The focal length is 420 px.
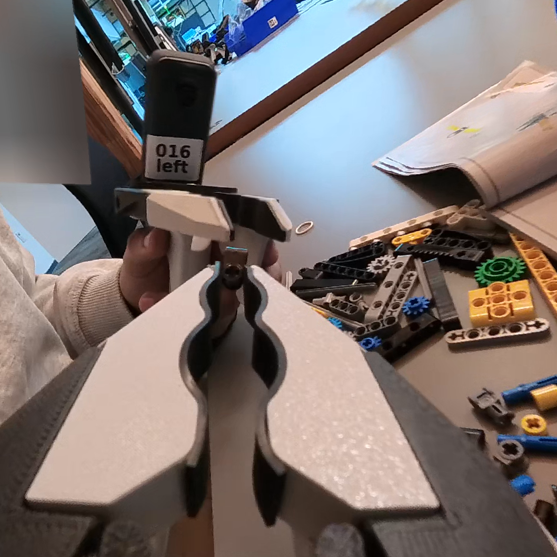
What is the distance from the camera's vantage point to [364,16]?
0.862 metres

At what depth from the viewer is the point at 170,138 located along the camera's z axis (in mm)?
289

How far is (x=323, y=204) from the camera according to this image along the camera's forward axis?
39.6 centimetres

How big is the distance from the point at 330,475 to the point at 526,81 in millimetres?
395

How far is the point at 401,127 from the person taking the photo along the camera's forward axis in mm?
436

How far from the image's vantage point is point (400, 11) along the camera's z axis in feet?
2.495

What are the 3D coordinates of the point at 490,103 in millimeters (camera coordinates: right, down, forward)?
(163, -136, 369)

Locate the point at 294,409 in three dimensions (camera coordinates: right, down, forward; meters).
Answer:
(0.002, 0.025, 0.079)

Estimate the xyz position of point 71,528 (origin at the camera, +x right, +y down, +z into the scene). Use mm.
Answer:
(-30, 36, 55)

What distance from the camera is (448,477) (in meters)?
0.069

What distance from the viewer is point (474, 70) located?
45.2 cm

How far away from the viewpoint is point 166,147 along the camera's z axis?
0.955 ft

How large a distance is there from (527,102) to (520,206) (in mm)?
135

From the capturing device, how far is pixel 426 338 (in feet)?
0.704
